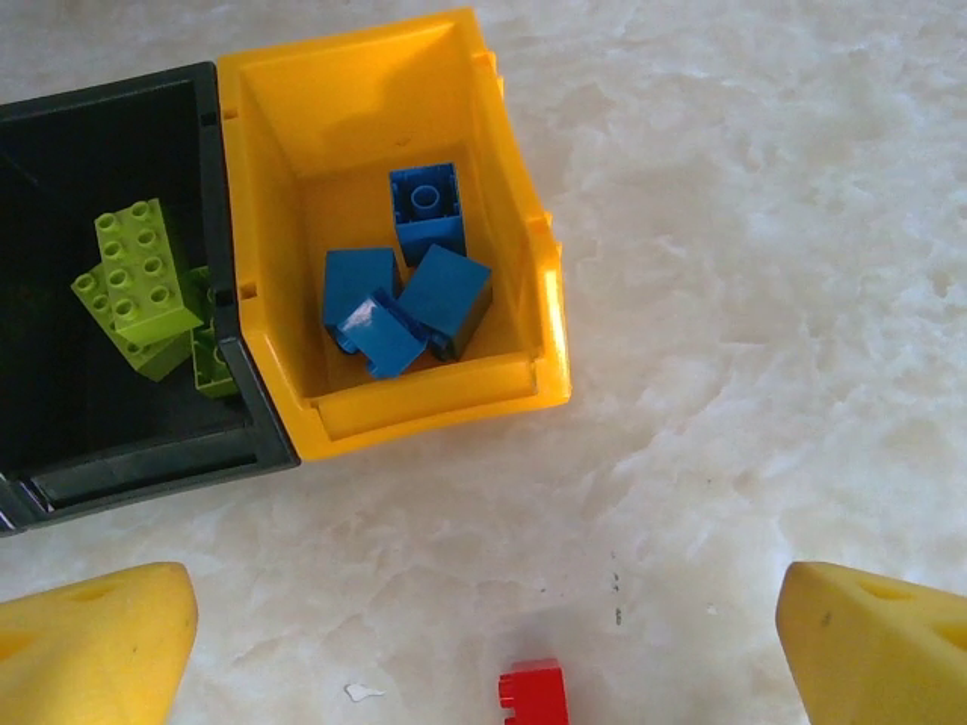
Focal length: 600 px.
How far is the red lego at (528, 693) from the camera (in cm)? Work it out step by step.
Real size: about 2.5 cm
Opposite edges: (499, 697), (566, 690)
Size in the image = sqrt((566 - 499)^2 + (697 - 690)^2) = 67 px
Depth = focal length * real size / size in the image = 600 * 2.5 / 67 = 22.4 cm
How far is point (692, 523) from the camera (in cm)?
26.6
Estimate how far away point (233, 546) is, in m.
0.272
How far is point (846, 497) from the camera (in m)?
0.266
